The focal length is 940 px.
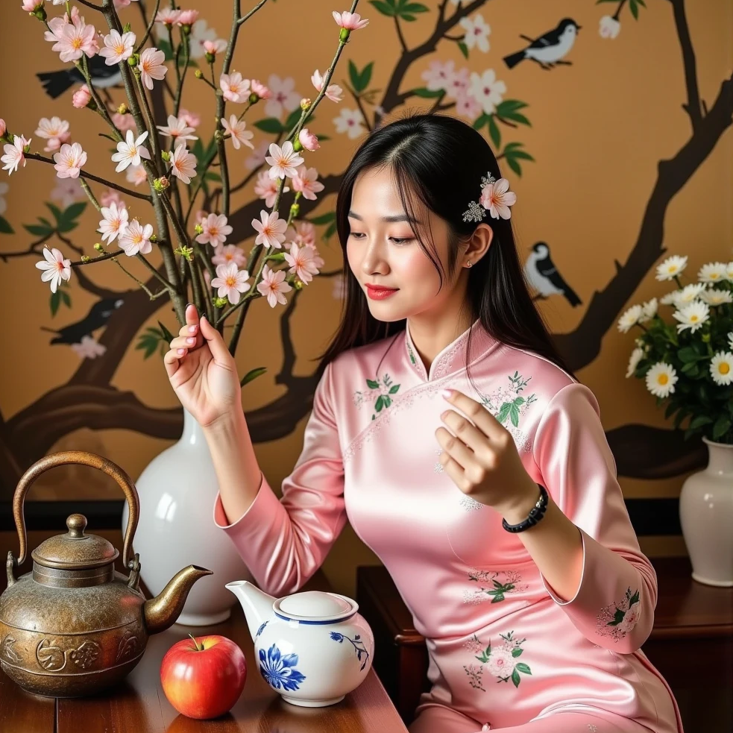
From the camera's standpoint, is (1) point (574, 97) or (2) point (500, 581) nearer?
(2) point (500, 581)

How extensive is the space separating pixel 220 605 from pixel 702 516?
3.54 ft

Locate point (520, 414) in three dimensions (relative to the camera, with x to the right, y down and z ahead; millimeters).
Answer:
(265, 82, 1617)

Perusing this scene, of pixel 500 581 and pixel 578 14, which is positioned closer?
pixel 500 581

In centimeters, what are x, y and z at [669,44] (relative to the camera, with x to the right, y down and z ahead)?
(70, -74, 217)

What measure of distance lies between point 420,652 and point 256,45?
1.27 metres

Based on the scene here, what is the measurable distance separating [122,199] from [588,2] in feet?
3.70

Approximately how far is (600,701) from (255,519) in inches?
25.4

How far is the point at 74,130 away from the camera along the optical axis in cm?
189

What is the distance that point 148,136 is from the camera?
5.60 feet

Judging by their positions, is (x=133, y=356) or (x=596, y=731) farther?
(x=133, y=356)

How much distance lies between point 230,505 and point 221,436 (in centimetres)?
12

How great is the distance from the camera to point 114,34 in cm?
141

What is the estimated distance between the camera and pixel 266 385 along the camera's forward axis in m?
2.06

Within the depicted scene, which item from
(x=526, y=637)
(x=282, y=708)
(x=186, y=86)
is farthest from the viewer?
(x=186, y=86)

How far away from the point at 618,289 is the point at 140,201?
3.65ft

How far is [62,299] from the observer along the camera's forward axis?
1931 millimetres

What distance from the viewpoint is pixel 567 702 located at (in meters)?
1.53

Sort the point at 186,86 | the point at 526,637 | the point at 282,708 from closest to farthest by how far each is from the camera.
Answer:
the point at 282,708, the point at 526,637, the point at 186,86

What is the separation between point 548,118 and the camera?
2130 millimetres

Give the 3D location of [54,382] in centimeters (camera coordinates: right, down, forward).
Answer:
(-65, 3, 195)

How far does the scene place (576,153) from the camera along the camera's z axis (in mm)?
2157

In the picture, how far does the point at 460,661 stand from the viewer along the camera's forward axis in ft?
5.44
